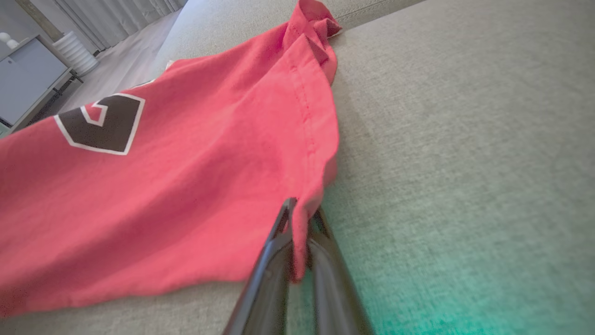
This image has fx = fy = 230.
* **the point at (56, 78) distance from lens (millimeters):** 1918
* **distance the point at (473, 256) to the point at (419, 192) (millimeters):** 29
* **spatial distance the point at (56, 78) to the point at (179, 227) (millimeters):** 2932
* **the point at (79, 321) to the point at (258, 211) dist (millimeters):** 105
